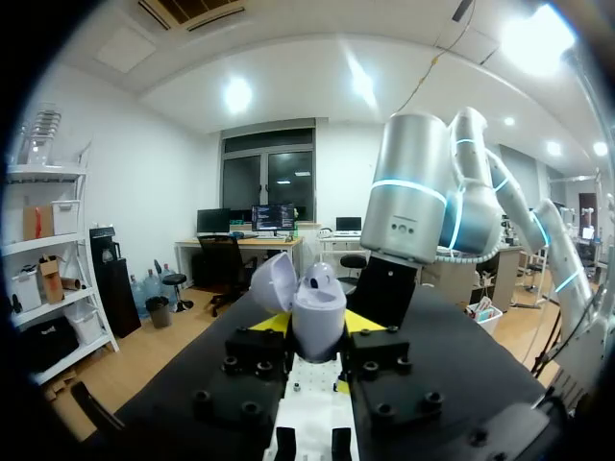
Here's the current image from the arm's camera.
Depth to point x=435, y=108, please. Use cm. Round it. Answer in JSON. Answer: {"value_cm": 198}
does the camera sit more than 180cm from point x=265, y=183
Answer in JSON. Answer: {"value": true}
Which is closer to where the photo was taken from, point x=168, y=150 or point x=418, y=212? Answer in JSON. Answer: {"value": "point x=418, y=212"}
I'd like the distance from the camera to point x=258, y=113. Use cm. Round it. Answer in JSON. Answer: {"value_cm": 245}
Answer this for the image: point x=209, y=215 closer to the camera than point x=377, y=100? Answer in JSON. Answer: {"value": false}
